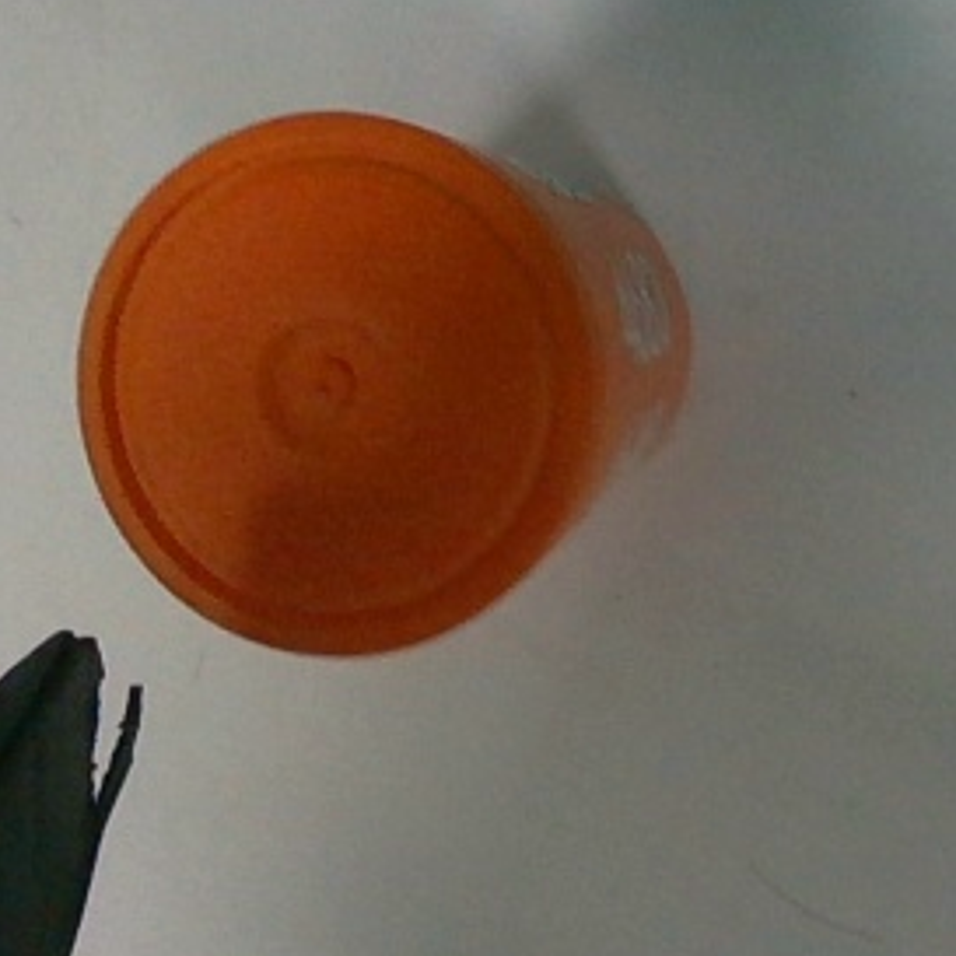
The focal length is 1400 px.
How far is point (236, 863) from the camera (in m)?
0.20
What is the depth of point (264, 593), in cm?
11.7
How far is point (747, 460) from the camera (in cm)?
18.9
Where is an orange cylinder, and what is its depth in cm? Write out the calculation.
Pixel: (379, 351)
Opposite edges: (92, 288), (602, 486)
Span in the image = sqrt((602 - 92)**2 + (486 - 288)**2) = 547 px
Physical span ~ 4.6 cm
Depth = focal length * physical span / span in the image = 1400 * 4.6 / 547 = 11.8 cm
